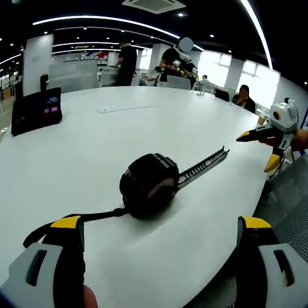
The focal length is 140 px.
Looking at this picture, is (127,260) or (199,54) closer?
(127,260)

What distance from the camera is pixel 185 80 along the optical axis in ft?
5.088

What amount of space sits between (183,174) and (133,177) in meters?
0.138

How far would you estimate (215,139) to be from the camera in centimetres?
46.8

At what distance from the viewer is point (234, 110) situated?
118.4cm

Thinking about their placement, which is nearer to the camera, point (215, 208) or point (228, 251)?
point (228, 251)

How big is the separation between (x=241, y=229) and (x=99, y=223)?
181 millimetres

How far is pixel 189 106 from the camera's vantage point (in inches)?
31.99

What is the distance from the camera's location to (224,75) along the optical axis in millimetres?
4505

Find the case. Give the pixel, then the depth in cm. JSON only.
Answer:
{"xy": [150, 183], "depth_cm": 15.5}

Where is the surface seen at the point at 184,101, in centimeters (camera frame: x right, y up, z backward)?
(21.4, 37.7, -90.8)

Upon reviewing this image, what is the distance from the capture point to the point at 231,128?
24.42 inches

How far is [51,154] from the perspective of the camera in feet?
0.891

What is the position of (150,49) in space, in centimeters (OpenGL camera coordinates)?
(-30.4, 530.8, -543.0)

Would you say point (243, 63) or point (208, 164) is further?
point (243, 63)

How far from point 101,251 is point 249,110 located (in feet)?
8.218

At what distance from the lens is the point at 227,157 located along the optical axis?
1.220 feet

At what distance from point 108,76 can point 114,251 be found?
3.036 meters
